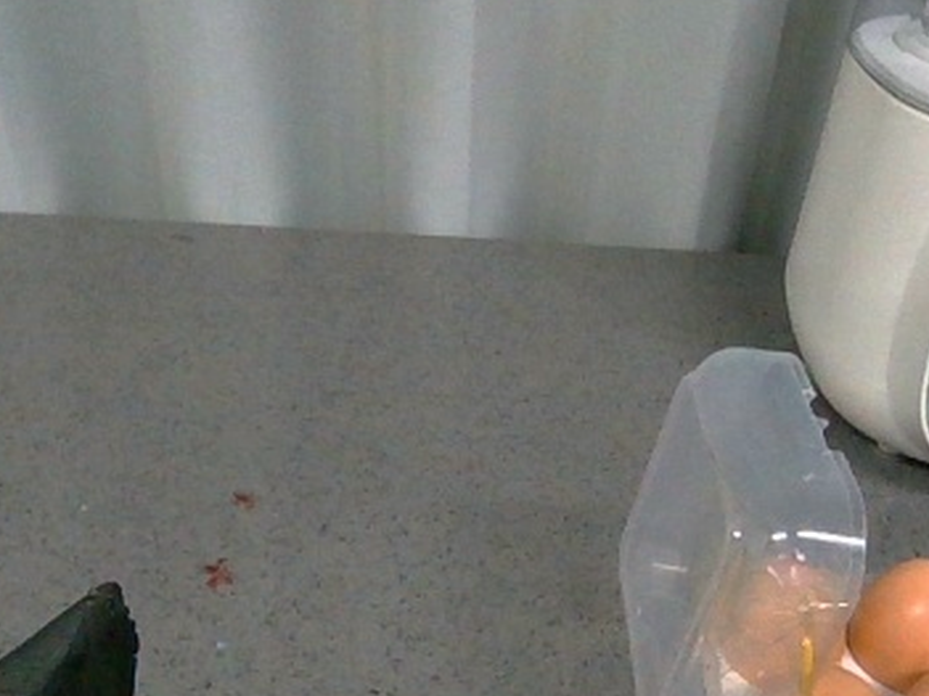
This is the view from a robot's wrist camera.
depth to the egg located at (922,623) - 33.2 cm
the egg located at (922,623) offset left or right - right: 13.4 cm
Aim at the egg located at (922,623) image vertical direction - down
